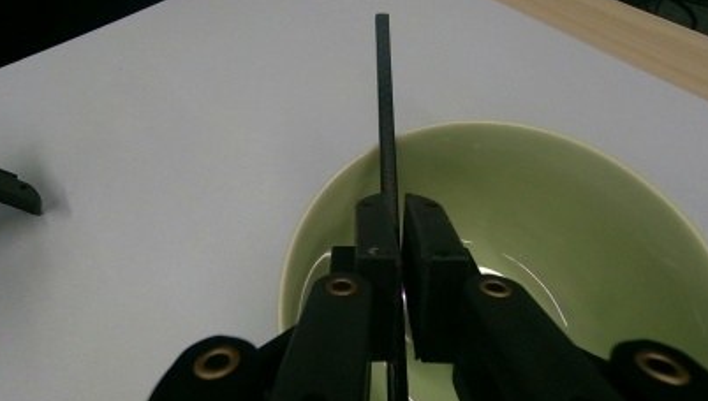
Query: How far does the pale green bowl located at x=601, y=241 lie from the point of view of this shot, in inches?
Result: 5.3
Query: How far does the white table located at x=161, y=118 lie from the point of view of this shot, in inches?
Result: 10.3
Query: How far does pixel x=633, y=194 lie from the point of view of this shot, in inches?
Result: 4.8
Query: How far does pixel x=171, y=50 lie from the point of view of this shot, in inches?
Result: 12.1
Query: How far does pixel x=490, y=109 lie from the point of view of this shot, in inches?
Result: 9.3
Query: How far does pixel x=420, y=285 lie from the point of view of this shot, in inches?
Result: 3.0
